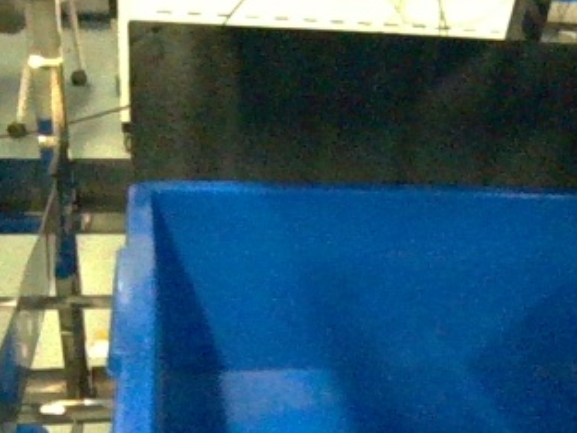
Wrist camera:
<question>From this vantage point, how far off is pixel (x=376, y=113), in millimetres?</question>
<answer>585 millimetres.</answer>
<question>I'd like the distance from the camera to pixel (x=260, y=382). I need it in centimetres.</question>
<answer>61.1 centimetres.</answer>
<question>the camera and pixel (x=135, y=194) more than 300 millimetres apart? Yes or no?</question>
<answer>Yes.</answer>
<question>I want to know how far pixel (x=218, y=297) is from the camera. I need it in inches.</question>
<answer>23.5 inches.</answer>
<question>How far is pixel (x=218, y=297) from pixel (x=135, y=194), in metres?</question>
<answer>0.111 metres.</answer>
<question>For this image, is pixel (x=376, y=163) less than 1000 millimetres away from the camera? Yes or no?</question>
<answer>Yes.</answer>
